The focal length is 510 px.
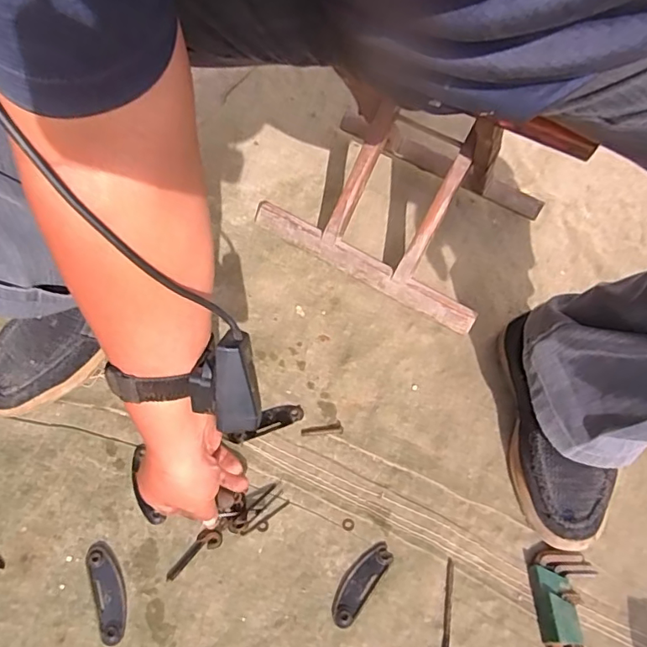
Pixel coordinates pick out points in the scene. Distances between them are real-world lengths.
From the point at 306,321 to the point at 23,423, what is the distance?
1.126ft

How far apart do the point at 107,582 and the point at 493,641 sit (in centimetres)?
35.4

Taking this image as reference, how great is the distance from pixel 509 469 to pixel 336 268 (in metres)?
0.33

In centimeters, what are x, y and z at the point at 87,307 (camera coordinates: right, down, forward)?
(-14.7, -0.9, 31.5)

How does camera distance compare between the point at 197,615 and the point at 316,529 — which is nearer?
the point at 197,615

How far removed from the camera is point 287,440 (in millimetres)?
546

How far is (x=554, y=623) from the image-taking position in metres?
0.44

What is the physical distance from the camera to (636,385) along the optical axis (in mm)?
433

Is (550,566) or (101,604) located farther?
(550,566)

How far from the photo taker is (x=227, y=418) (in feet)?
1.18

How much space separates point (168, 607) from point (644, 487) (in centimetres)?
50.3

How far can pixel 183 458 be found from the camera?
38.3cm

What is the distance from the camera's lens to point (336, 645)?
42.5 cm

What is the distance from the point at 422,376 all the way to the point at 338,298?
0.498ft

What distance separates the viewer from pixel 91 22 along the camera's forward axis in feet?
0.66

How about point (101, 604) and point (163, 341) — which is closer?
point (163, 341)

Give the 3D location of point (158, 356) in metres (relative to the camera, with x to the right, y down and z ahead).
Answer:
(-0.110, 0.023, 0.334)

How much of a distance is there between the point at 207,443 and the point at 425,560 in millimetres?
244

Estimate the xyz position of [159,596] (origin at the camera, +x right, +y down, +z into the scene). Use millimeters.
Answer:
(-150, 248, 434)

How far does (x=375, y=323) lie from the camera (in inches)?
26.16

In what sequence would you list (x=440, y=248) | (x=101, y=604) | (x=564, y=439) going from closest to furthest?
1. (x=101, y=604)
2. (x=564, y=439)
3. (x=440, y=248)

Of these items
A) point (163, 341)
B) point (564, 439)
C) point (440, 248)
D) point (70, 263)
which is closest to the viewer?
point (70, 263)

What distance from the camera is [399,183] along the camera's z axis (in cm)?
83.3
